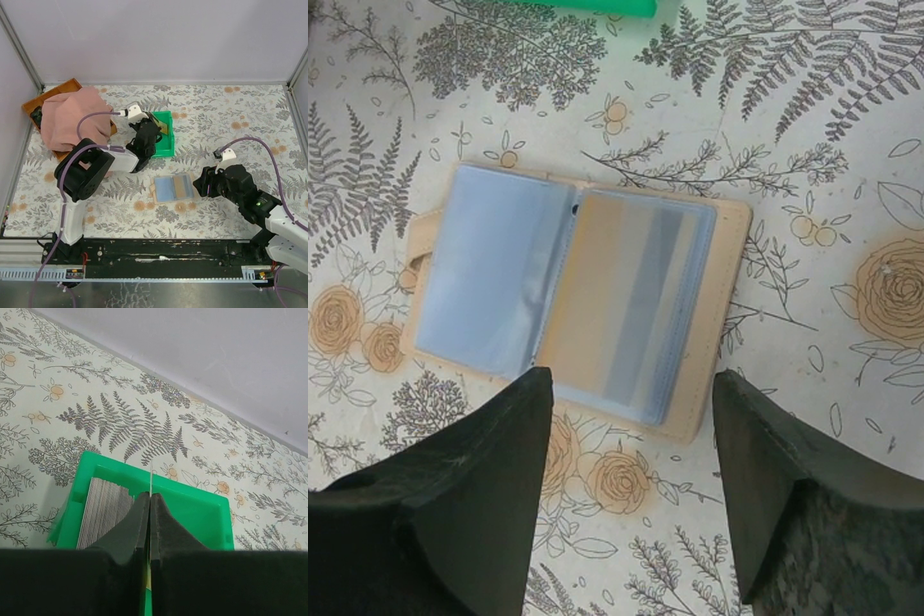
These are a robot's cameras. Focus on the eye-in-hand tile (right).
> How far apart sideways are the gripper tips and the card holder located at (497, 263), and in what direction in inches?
left 2.5
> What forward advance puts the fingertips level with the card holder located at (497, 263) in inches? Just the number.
4.1
